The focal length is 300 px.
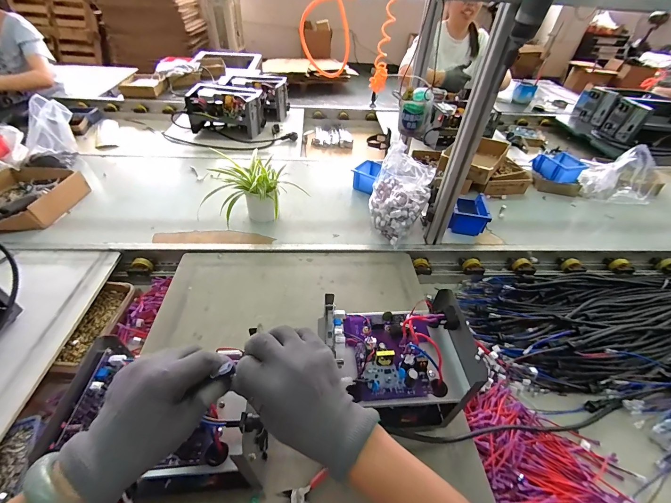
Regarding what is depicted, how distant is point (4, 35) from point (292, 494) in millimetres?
2308

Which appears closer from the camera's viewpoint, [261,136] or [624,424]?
[624,424]

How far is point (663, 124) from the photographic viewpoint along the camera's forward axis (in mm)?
1451

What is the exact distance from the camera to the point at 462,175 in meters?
0.700

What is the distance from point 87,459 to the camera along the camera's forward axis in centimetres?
22.2

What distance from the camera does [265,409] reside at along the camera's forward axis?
0.932 feet

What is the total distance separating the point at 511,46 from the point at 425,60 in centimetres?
50.2

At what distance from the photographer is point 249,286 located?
0.725 m

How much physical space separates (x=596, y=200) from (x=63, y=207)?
1.714 meters

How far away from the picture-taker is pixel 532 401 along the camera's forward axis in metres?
0.620

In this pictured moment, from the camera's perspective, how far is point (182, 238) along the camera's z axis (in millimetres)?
824

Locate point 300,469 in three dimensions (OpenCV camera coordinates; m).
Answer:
(-0.053, 0.327, 0.450)

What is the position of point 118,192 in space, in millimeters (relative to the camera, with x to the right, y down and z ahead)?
(-749, -203, 1037)

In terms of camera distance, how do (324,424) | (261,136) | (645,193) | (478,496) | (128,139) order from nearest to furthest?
(324,424) → (478,496) → (645,193) → (261,136) → (128,139)

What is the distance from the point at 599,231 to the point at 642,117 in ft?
2.556

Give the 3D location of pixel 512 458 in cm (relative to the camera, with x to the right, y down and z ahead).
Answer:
(30.2, 35.3, 51.3)

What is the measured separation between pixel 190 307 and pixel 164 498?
0.343 m

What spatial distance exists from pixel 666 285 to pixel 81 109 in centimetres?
246.6

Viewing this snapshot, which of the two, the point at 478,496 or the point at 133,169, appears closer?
the point at 478,496

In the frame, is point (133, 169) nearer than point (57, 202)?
No

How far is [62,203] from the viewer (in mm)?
867

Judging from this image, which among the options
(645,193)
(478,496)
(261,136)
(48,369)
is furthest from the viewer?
(261,136)

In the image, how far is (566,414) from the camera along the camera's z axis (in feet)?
1.964
